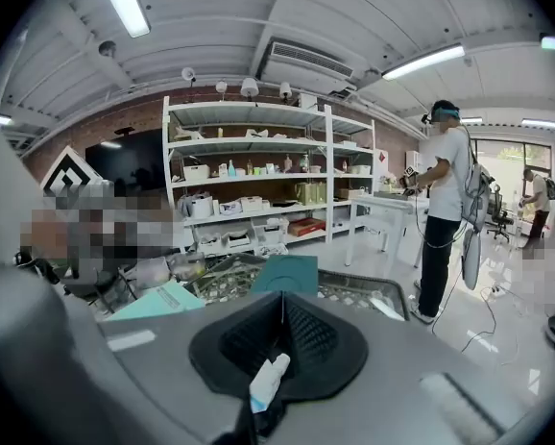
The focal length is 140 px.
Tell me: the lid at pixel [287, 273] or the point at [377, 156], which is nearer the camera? the lid at pixel [287, 273]
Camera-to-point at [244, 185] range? about 214 cm
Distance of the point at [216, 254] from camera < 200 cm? yes
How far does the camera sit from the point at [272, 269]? about 38 cm
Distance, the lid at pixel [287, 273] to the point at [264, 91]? about 266 cm
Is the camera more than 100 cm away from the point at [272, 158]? yes
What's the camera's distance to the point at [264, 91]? about 183 cm
